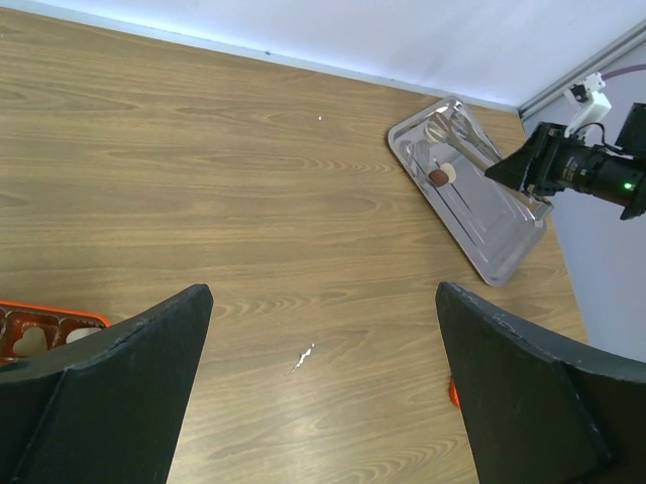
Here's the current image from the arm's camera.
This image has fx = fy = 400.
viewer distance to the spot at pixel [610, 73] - 812 mm
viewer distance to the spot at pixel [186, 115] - 554 mm
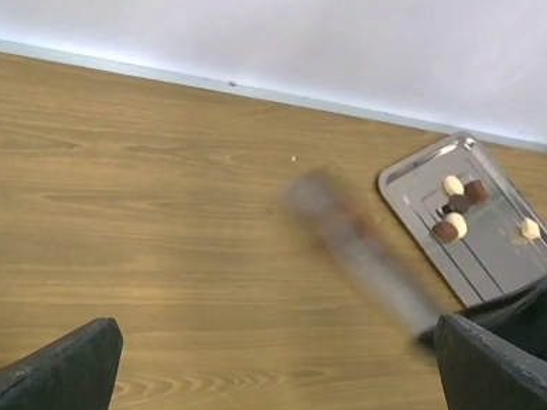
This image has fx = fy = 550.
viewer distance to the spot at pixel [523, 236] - 873 mm
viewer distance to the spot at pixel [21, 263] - 556 mm
